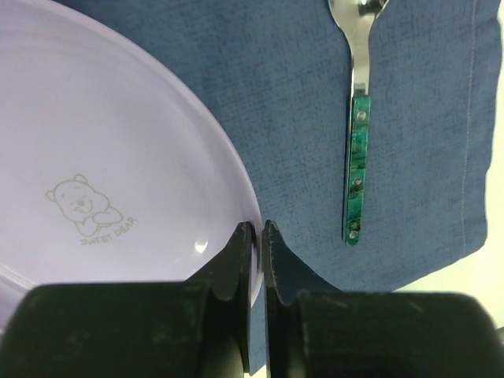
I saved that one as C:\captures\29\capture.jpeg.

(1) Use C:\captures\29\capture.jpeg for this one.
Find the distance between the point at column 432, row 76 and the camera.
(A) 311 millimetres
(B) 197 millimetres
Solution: B
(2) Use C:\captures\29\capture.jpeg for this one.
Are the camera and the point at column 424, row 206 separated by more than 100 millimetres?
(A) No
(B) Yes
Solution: B
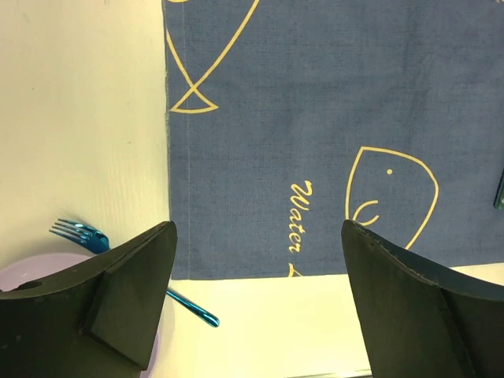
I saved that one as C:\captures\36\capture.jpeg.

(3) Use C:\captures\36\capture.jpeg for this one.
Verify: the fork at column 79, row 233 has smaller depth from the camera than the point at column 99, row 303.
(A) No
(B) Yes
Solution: A
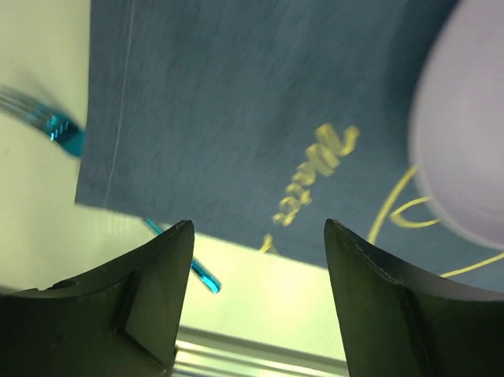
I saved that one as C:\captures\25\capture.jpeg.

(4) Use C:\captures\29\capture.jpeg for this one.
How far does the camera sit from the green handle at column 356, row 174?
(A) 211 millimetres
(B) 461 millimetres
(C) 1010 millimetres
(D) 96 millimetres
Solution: A
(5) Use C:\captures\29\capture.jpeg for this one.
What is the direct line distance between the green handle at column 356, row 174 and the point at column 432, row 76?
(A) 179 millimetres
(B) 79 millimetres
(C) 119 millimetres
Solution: B
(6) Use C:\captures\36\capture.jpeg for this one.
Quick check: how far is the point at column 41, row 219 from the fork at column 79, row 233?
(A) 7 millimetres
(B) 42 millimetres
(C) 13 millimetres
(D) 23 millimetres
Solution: B
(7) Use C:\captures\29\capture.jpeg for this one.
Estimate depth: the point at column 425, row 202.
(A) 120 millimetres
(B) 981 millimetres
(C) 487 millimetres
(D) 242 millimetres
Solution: D
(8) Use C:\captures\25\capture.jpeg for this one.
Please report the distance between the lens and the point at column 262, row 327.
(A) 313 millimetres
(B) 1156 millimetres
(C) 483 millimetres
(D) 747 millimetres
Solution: A
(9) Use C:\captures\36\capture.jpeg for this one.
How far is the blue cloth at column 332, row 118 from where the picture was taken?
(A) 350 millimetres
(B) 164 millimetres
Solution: A
